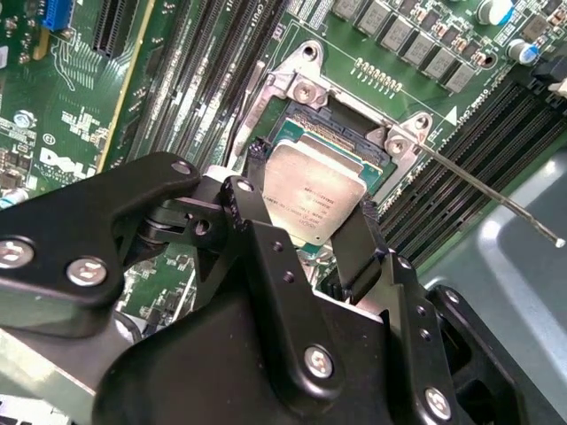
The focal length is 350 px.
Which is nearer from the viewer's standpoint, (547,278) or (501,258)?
(547,278)

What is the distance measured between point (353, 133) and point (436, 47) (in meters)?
0.044

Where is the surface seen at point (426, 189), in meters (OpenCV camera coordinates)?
(0.067, -0.010, 0.162)

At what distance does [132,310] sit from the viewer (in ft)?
0.725

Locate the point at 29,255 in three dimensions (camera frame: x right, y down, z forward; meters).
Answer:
(-0.042, 0.007, 0.058)

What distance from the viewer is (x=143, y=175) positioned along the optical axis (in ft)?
0.308

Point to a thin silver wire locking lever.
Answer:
(496, 197)

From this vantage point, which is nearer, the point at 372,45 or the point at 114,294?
the point at 114,294

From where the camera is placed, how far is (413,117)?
0.481ft

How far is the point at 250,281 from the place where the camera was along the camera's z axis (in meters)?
0.081

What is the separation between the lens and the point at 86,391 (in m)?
0.054

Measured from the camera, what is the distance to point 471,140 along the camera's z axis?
0.485ft

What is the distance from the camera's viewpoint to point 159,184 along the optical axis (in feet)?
0.308

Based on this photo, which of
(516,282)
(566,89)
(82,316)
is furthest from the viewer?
(516,282)

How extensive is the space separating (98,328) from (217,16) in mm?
112

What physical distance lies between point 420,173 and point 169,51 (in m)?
0.119

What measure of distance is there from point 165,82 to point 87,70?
0.032m

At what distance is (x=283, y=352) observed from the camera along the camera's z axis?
61 mm
